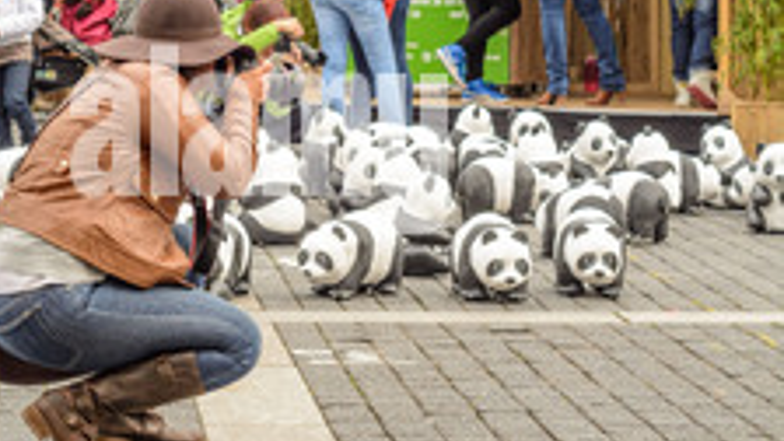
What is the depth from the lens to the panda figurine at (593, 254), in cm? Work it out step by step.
Edges: (589, 209), (589, 295)
True size across the line of sight ≈ 34.2 cm
Size in pixels = 295 - 209 = 86 px
Focal length ≈ 3210 px
Distance = focal length * true size / size in pixels = 3210 * 34.2 / 86 = 1276.5 cm
